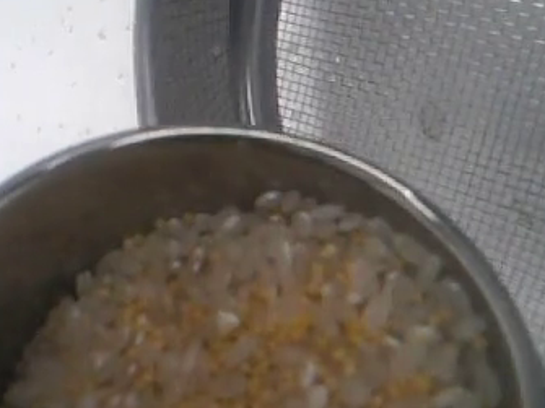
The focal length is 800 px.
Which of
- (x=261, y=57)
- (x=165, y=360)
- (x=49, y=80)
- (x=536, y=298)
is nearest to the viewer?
(x=165, y=360)

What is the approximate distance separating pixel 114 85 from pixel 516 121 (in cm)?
14.9

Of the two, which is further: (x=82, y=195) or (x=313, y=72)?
(x=313, y=72)

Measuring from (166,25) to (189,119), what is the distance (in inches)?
0.96

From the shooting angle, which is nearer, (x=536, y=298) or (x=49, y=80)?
(x=536, y=298)

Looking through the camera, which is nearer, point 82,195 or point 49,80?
point 82,195

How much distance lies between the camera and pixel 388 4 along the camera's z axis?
212mm

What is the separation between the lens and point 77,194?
0.10 m

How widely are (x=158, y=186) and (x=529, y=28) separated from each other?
0.411 feet

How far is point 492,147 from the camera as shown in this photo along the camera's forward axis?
0.20 meters

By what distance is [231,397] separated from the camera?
0.292 feet

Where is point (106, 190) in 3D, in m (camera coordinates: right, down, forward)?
(-0.021, -0.002, 0.099)

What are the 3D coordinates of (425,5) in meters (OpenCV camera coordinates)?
(0.038, -0.050, 0.208)

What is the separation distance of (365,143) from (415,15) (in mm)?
35

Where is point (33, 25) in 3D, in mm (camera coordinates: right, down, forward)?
(-97, -73, 318)

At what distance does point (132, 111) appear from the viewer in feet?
0.94

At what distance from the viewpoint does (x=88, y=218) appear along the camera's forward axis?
10.1 cm

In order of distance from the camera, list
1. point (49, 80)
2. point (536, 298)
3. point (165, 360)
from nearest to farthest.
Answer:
point (165, 360) < point (536, 298) < point (49, 80)

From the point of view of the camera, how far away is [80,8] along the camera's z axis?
29.9 centimetres

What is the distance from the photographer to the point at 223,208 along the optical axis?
0.10m

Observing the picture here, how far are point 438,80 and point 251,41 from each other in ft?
0.17

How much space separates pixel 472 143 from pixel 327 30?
5.0cm

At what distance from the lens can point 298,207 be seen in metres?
0.10
